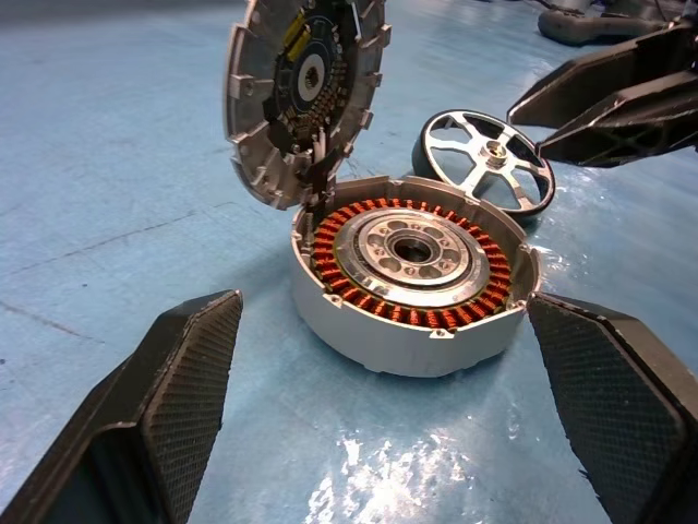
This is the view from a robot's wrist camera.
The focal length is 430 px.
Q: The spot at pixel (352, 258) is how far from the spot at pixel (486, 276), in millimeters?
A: 50 millimetres
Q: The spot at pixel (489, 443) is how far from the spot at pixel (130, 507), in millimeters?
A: 111 millimetres
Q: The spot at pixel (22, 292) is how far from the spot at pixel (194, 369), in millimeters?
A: 129 millimetres
